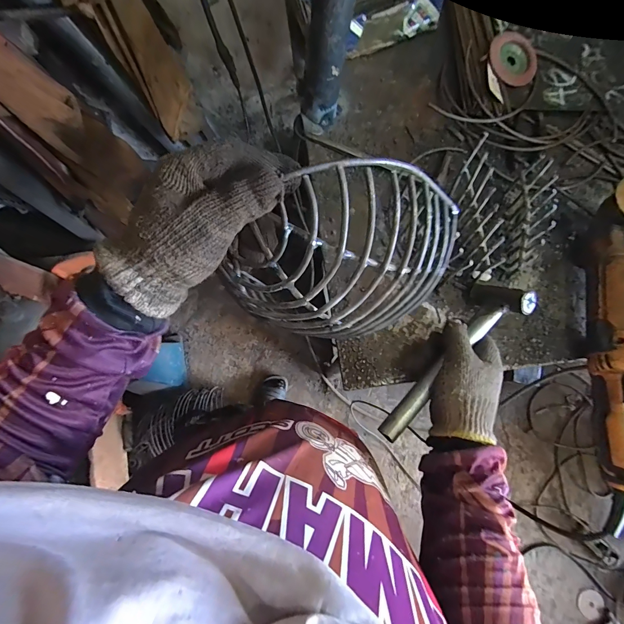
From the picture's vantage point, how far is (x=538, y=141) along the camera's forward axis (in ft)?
1.69

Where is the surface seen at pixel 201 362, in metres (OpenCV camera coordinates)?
(-0.436, 0.202, 1.323)

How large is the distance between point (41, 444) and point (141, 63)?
2.698 feet

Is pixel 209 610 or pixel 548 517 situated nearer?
pixel 209 610

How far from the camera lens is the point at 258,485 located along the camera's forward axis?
0.835ft

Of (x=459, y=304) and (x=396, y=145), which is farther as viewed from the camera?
(x=396, y=145)

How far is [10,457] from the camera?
23.3cm

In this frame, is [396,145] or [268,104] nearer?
[396,145]

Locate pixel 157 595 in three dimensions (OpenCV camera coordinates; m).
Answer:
(-0.068, 0.125, 0.148)

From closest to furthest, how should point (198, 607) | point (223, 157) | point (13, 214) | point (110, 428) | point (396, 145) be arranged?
1. point (198, 607)
2. point (223, 157)
3. point (396, 145)
4. point (13, 214)
5. point (110, 428)

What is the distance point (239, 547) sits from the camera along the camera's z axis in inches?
7.04

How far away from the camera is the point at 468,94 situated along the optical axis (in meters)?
0.52

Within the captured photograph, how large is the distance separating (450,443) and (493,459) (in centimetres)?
4.0

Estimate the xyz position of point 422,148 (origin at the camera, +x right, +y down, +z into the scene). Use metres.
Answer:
(0.172, -0.255, 0.522)

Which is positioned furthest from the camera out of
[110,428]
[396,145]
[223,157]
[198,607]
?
[110,428]

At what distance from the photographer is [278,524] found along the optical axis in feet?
0.75

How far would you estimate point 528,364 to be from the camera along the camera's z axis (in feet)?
1.46

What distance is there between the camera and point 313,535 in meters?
0.23

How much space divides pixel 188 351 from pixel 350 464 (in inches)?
45.27

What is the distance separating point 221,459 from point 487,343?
1.052 ft

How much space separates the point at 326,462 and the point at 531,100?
0.61 m

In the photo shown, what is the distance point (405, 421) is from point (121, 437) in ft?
3.67

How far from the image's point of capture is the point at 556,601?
1.14 m
